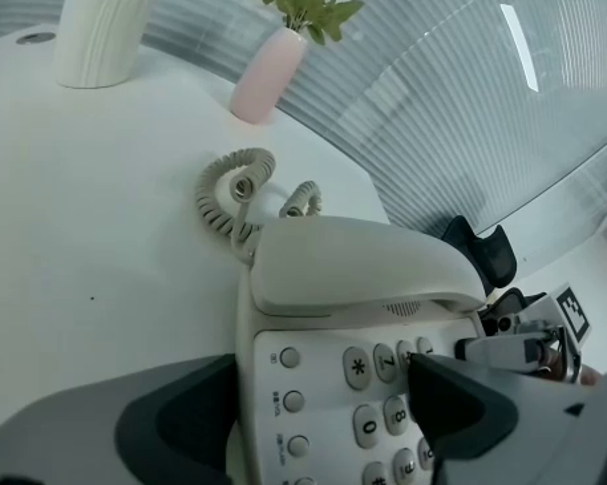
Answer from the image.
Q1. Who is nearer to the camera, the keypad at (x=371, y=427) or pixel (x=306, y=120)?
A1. keypad at (x=371, y=427)

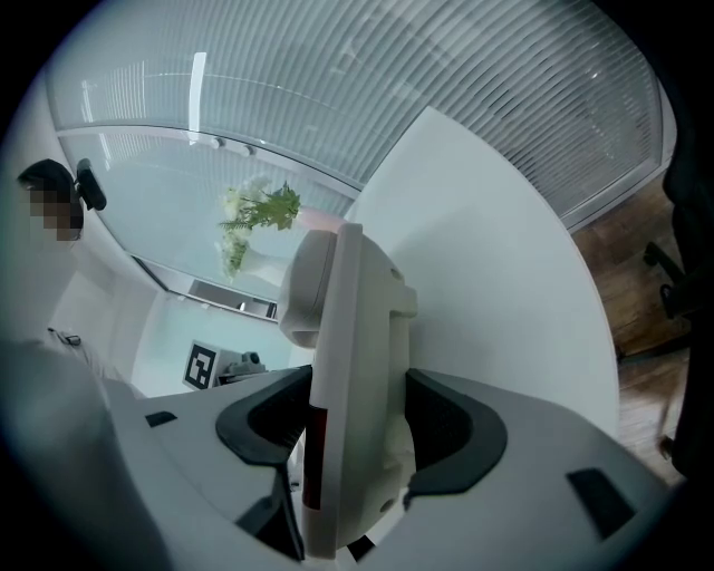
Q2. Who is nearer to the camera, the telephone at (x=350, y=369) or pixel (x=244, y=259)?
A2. telephone at (x=350, y=369)

